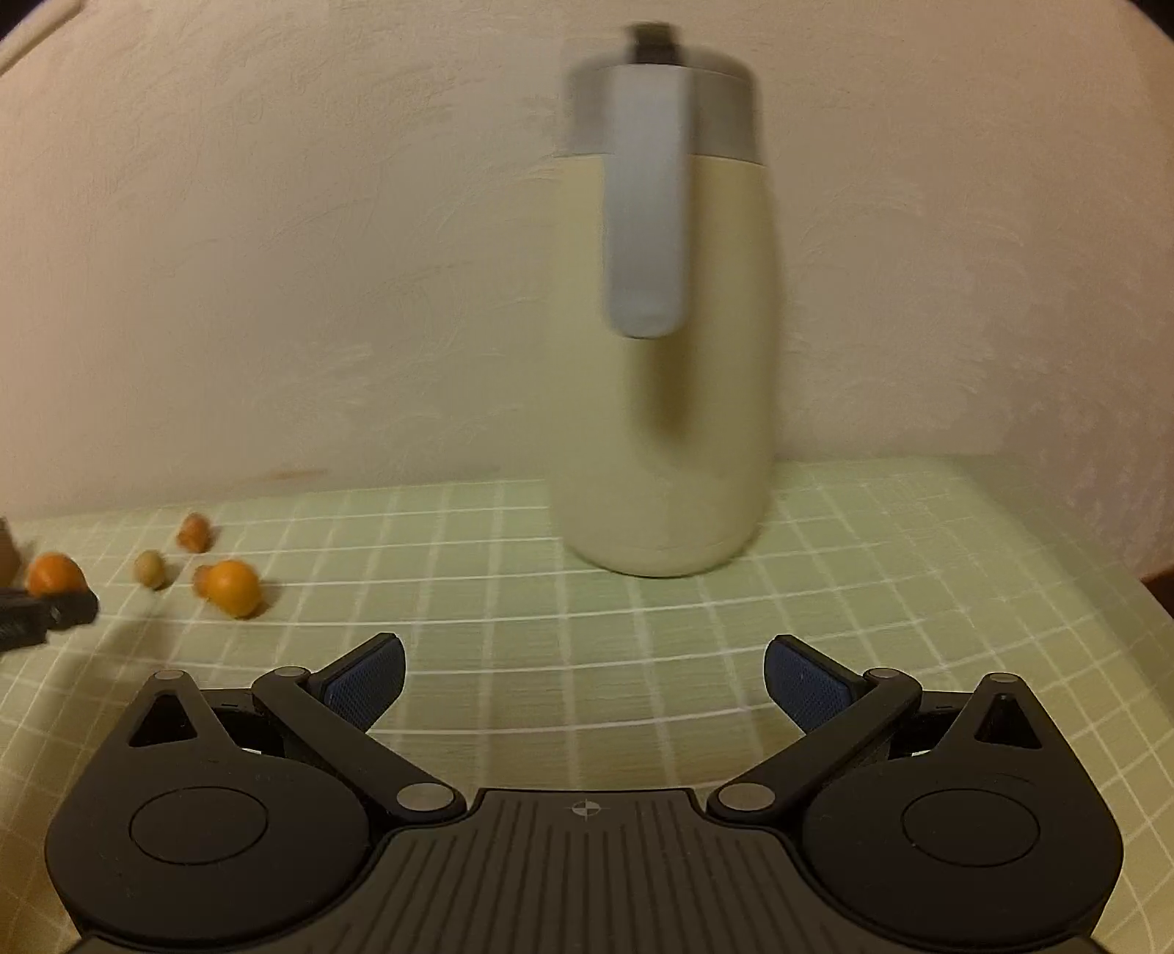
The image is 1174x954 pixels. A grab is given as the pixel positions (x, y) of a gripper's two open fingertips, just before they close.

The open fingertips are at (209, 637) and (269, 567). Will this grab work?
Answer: Yes

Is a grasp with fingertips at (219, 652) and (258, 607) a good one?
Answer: No

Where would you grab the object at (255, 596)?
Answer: [[186, 583], [274, 616]]

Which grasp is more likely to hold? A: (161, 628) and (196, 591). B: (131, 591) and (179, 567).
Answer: B

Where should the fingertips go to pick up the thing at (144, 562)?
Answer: [[131, 583], [181, 573]]

